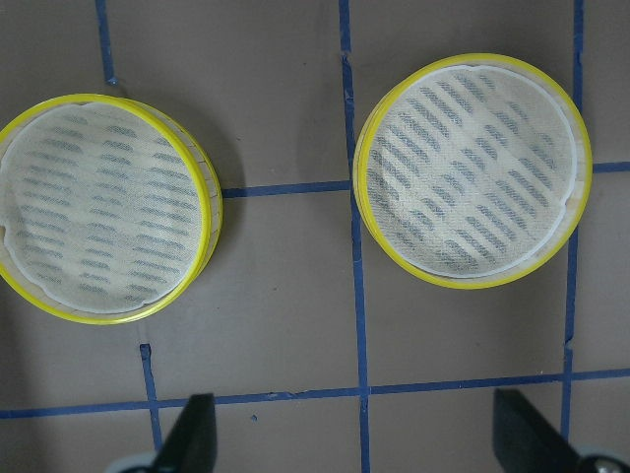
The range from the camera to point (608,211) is 0.495 metres.
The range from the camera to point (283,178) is 0.484 metres.
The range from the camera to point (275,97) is 0.468 metres.
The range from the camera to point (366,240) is 0.499 metres.
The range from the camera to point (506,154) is 0.460 metres.
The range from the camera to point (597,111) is 0.477 metres.
